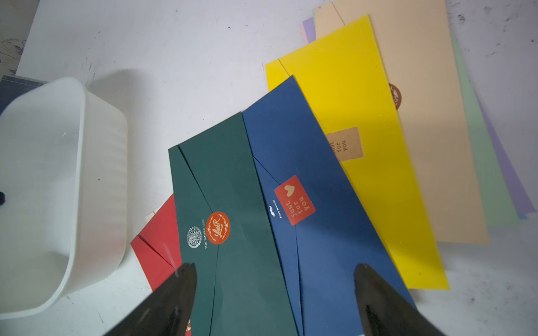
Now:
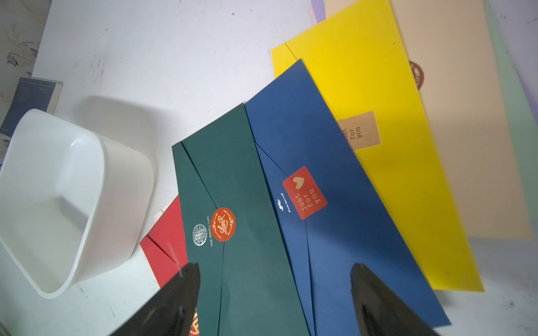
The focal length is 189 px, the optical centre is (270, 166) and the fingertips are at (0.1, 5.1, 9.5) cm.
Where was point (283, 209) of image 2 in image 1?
[275, 215]
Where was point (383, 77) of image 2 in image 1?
[366, 97]
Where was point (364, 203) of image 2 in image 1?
[349, 211]
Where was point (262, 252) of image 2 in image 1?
[255, 256]
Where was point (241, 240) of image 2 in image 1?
[235, 244]
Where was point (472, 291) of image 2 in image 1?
[440, 289]
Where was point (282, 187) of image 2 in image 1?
[274, 194]
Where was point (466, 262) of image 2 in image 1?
[435, 263]
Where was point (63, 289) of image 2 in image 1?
[51, 301]
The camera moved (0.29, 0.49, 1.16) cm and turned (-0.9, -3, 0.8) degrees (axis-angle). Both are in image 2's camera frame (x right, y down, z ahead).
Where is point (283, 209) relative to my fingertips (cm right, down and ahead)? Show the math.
Same point in image 1: (275, 215)
Lens distortion: small
With the camera's turn undone = (275, 215) rotated by (0.9, 3, -0.8) degrees = (286, 212)
Shift in x = 286 − 283 = 3 px, too small to triangulate
Depth by eye ≈ 17.4 cm
Right of the camera ≈ 1.2 cm
Down from the camera ≈ 3.6 cm
Offset = (right, down, depth) − fingertips = (1.2, 3.6, 17.4) − (0.1, 5.1, 9.5) = (1.1, -1.5, 7.9) cm
Would closing now pinch that exact spot? no
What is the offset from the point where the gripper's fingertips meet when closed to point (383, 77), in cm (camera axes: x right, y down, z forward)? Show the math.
Same point in image 1: (366, 97)
Lens distortion: small, but non-square pixels can throw off triangulation
Depth by eye ≈ 15.9 cm
Right of the camera ≈ 9.5 cm
Down from the camera ≈ -7.0 cm
Offset = (right, down, depth) − fingertips = (9.5, -7.0, 15.9) − (0.1, 5.1, 9.5) = (9.4, -12.1, 6.4) cm
Would closing now pinch that exact spot? no
